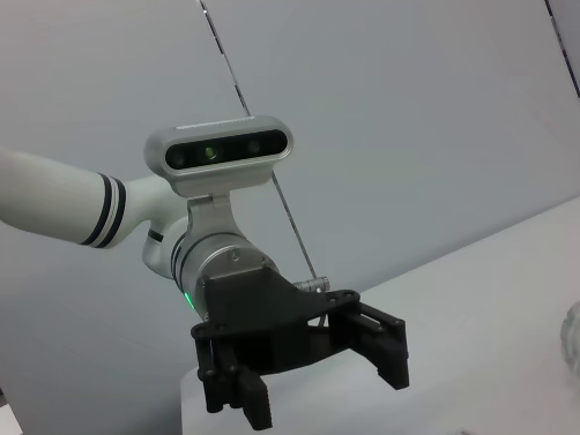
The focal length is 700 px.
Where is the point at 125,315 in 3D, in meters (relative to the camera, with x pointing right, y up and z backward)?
(-0.200, -0.120, -0.852)

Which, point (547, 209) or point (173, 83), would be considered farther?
point (547, 209)

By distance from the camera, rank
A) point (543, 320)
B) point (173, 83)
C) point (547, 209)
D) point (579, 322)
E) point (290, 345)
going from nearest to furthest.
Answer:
1. point (290, 345)
2. point (579, 322)
3. point (543, 320)
4. point (173, 83)
5. point (547, 209)

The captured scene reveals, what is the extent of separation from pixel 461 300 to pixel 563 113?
1.109ft

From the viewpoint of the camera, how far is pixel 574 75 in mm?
898

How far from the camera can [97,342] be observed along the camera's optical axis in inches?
33.47

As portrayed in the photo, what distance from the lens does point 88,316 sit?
845 mm

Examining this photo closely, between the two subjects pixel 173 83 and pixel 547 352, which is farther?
pixel 173 83

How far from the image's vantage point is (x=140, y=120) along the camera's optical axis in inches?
32.60

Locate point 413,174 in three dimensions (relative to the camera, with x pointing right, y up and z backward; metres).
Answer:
(0.157, 0.055, -0.893)

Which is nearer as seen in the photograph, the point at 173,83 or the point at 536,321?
the point at 536,321

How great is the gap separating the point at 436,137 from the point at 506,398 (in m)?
0.46

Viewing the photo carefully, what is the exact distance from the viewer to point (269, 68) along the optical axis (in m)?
0.85

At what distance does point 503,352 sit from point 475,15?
0.48 metres

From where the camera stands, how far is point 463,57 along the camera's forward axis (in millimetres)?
882

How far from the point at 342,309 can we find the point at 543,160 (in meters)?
0.59

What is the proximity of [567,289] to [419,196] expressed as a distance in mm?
283

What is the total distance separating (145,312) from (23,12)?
377 mm

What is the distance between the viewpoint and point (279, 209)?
0.88 meters

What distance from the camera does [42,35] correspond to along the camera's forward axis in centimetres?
80.0

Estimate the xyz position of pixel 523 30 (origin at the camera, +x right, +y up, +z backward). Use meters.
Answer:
(0.293, 0.235, -0.887)

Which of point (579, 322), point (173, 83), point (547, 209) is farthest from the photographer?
point (547, 209)

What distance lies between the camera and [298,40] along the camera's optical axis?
0.85 metres
